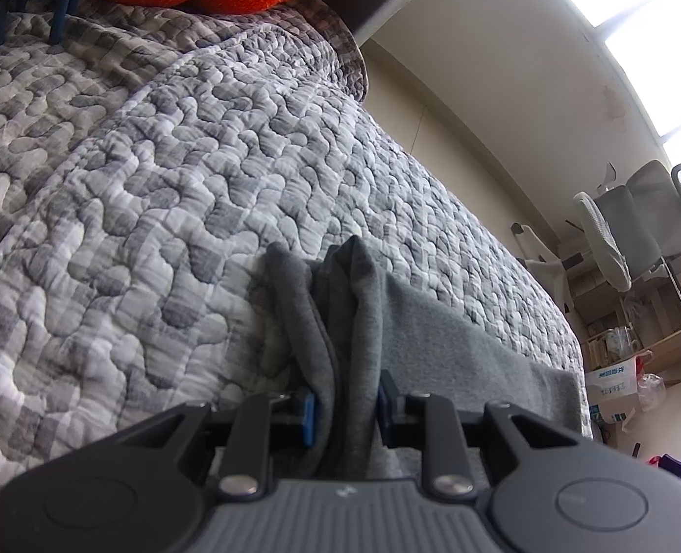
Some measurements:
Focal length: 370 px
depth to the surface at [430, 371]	177 millimeters
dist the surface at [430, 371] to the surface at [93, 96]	257 millimeters
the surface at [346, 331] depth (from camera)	136 millimeters
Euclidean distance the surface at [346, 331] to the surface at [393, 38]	2037 millimeters
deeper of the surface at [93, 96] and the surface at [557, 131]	the surface at [557, 131]
